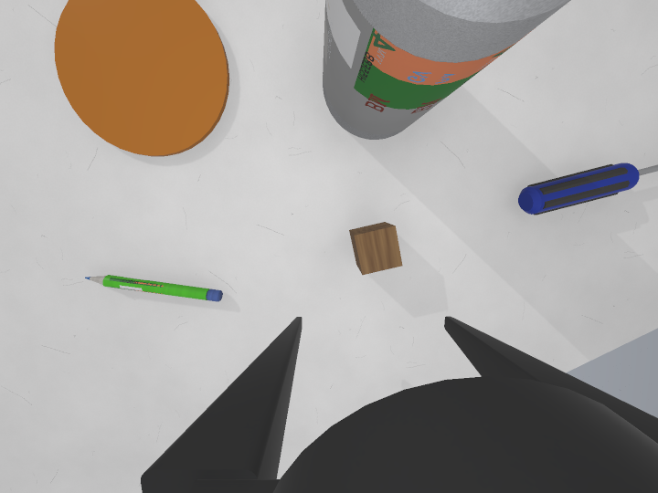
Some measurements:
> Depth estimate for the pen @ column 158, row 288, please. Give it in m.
Estimated at 0.176 meters.
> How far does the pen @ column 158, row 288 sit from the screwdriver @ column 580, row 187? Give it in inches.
They're about 11.2 inches apart.
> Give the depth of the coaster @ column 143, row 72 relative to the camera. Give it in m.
It's roughly 0.154 meters from the lens.
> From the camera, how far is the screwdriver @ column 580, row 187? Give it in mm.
Looks like 163 millimeters.
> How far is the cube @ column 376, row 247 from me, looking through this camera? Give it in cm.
It's about 15.8 centimeters away.
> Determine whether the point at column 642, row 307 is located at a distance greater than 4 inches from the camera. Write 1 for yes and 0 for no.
1
